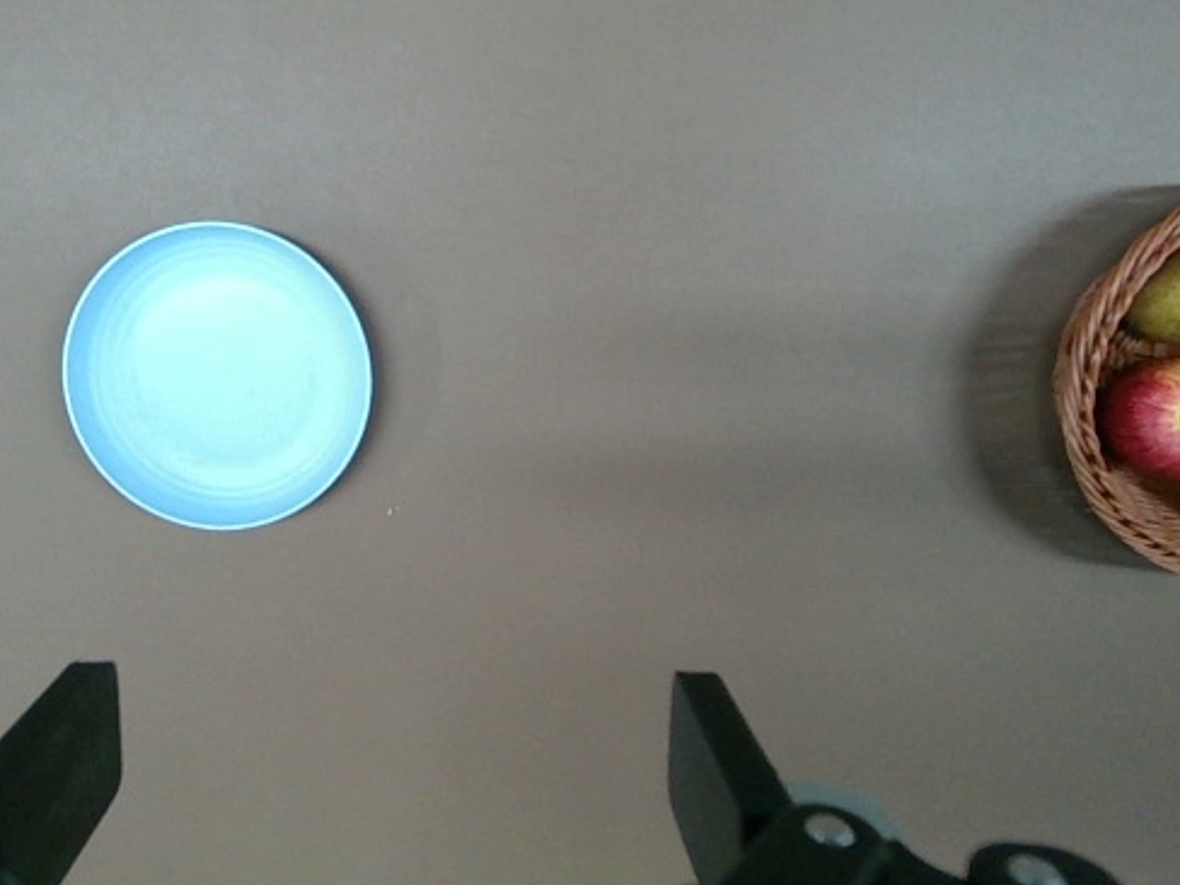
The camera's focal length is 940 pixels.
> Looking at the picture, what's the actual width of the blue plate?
0.199 metres
